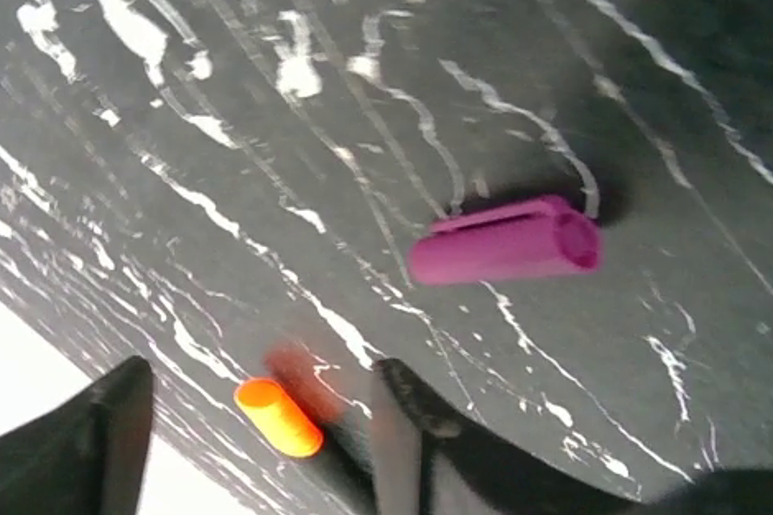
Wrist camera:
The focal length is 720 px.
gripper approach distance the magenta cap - 0.8 centimeters
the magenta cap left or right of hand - Right
